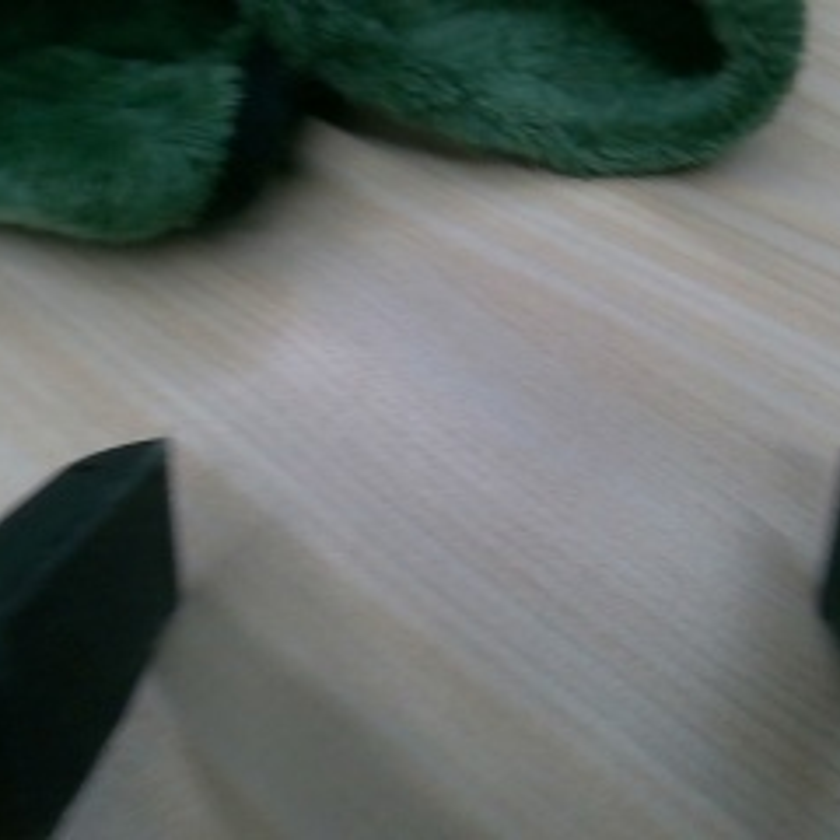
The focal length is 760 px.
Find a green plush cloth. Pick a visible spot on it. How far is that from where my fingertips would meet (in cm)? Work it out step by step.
Where the fingertips would meet: at (482, 464), depth ≈ 11.2 cm
Green plush cloth: at (586, 85), depth ≈ 13.7 cm
Forward = object depth − fingertip depth = 13.7 − 11.2 = 2.5 cm
Right of the fingertips ≈ 2.1 cm
Down from the fingertips ≈ -6.7 cm
Total distance = √(forward² + right² + down²) = √(2.5² + 2.1² + (-6.7)²) = 7.5 cm
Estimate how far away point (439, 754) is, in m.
0.094
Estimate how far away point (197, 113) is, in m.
0.126
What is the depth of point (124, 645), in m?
0.071
